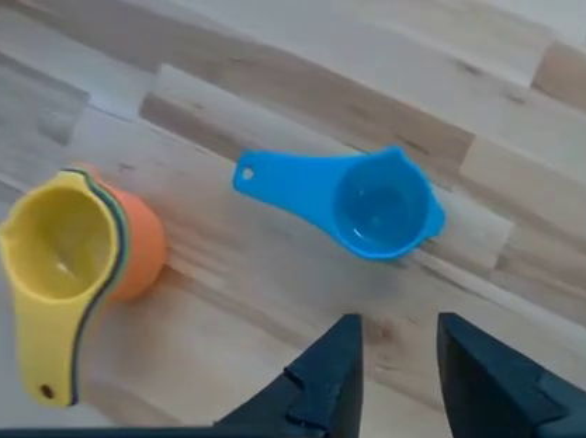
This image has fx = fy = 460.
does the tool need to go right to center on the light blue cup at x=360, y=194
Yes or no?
no
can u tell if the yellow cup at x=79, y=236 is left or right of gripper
From what I can see, left.
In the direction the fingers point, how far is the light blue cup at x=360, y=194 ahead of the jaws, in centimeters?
19.5 centimeters in the pointing direction.
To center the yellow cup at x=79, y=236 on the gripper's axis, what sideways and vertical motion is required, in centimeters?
Move 19.2 centimeters to the left and 3.5 centimeters down.
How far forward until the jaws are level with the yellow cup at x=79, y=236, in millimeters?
Looks like 179 millimeters.
